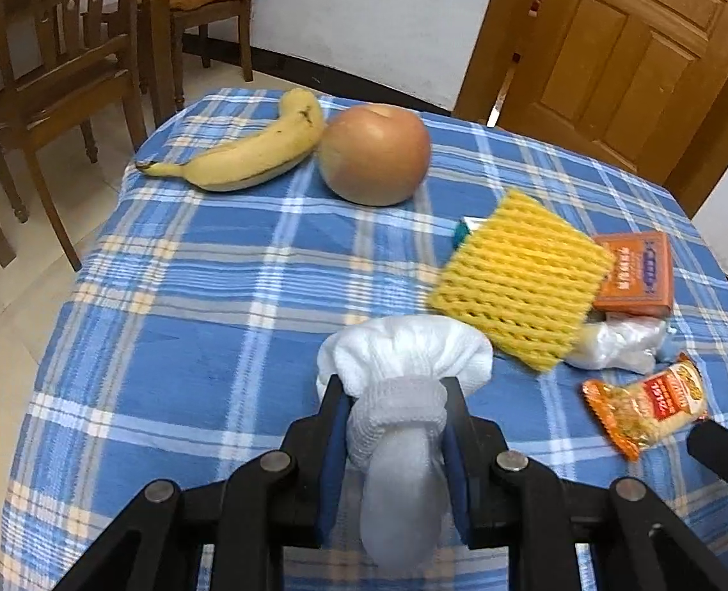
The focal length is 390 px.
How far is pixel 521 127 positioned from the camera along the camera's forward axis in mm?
1516

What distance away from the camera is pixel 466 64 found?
117.9cm

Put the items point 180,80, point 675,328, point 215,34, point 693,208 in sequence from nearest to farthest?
point 675,328 < point 693,208 < point 180,80 < point 215,34

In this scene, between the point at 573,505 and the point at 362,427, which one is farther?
the point at 362,427

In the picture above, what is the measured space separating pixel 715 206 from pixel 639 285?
1.343 meters

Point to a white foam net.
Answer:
[404, 356]

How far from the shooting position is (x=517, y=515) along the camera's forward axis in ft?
0.207

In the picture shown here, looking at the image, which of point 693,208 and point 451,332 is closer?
point 451,332

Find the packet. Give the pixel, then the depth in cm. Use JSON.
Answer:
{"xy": [650, 401], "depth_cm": 16.5}

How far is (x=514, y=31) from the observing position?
1076 millimetres

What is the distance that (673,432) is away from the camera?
0.175 metres

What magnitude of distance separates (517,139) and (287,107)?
0.761 feet

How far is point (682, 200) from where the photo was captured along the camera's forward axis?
1.013m

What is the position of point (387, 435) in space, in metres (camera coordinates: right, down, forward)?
(0.006, 0.036, 0.097)

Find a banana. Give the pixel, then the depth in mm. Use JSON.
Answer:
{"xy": [251, 152], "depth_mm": 227}

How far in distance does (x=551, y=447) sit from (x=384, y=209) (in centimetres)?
17.4

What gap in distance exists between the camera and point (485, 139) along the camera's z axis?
1.125 ft

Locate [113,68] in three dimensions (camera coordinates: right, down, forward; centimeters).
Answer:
(-61.9, -53.3, 68.8)

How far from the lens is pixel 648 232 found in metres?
0.180

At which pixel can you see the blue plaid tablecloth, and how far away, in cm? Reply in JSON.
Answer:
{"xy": [199, 312], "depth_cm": 18.5}

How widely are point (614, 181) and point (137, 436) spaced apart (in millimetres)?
468

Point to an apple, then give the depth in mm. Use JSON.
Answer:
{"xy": [375, 155], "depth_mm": 212}
